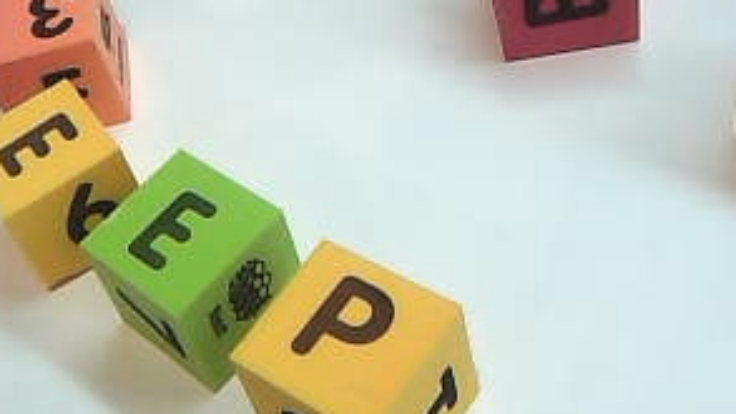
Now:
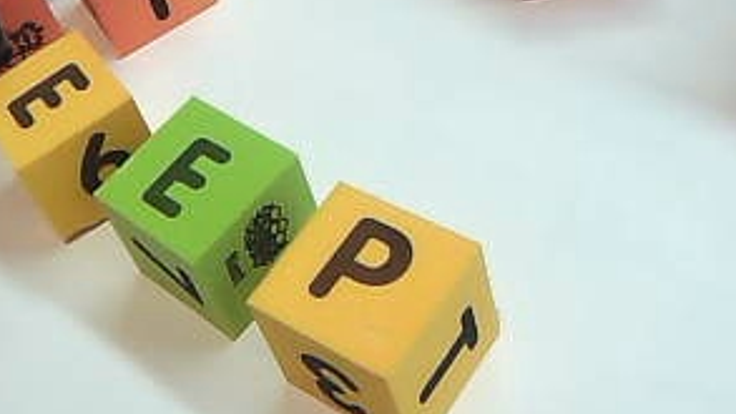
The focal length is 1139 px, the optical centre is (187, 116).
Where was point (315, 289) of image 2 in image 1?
[297, 346]
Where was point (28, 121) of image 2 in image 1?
[16, 169]
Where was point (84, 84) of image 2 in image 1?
[72, 133]
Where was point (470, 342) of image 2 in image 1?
[449, 402]
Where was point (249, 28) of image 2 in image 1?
[237, 81]
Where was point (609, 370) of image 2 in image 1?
out of view
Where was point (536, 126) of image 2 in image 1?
[517, 187]
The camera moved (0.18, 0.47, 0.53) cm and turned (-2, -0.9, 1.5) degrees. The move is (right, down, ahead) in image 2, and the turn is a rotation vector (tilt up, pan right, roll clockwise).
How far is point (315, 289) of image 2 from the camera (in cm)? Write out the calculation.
Match in image 1: (297, 346)
Lens distortion: small
Corrected for the turn = (297, 346) rotated by (2, 0.9, -1.5) degrees = (320, 302)
Shift in y = 302 - 289 = 13 px
Pixels from centre = 302 - 116 = 186 px
Depth = (focal length * move down - pixels from centre * move ahead) / shift = (1139 * 0.47 - 186 * 0.53) / 13 = (535.33 - 98.58) / 13 = 436.75 / 13 = 33.6 cm
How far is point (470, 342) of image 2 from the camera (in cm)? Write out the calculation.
Match in image 1: (449, 402)
Lens distortion: small
Corrected for the turn = (449, 402) rotated by (2, 0.9, -1.5) degrees = (473, 354)
Shift in y = 354 - 342 = 12 px
Pixels from centre = 354 - 116 = 238 px
Depth = (focal length * move down - pixels from centre * move ahead) / shift = (1139 * 0.47 - 238 * 0.53) / 12 = (535.33 - 126.14) / 12 = 409.19 / 12 = 34.1 cm
